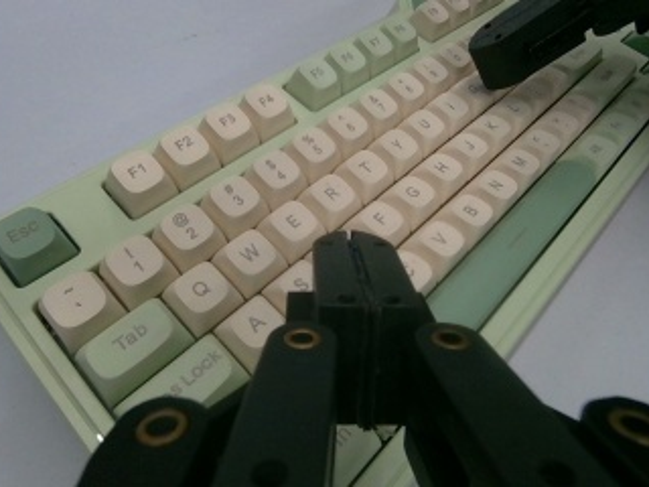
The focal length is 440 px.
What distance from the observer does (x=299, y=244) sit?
14.4 centimetres

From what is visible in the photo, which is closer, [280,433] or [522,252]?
[280,433]

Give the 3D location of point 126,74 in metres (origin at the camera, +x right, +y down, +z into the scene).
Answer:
(-0.105, -0.090, 0.228)

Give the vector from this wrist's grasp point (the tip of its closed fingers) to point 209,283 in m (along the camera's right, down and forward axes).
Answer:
(-0.038, 0.004, 0.016)

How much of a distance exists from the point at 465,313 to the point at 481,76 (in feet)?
0.36

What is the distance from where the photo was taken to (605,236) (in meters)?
0.20

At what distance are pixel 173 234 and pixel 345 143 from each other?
2.93 inches

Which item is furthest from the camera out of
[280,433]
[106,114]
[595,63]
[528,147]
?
[595,63]

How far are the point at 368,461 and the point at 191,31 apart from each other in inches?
9.83

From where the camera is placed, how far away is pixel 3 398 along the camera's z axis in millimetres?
132

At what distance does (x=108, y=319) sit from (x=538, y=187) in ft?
0.53

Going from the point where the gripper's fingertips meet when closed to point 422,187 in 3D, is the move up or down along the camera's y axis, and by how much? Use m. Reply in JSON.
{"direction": "up", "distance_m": 0.028}

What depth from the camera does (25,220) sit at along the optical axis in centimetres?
12.5

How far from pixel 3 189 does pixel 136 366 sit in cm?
12.0

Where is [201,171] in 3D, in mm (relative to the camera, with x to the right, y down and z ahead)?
(-44, -25, 154)

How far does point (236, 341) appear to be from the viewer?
0.400ft

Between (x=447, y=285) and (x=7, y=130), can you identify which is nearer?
(x=447, y=285)

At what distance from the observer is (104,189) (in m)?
0.15

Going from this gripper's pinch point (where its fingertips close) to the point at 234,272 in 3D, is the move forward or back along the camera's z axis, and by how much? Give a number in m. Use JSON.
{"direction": "forward", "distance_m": 0.020}

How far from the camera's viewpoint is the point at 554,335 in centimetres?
17.0

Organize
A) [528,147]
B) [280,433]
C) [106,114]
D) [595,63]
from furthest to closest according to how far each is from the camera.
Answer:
[595,63] > [106,114] > [528,147] > [280,433]

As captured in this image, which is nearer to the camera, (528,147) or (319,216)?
(319,216)

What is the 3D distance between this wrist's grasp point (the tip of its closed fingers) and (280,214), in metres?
0.04

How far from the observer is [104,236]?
0.14 meters

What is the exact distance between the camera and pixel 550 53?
0.18 metres

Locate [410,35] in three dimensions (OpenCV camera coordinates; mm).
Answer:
(41, -99, 212)

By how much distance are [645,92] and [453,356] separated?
232mm
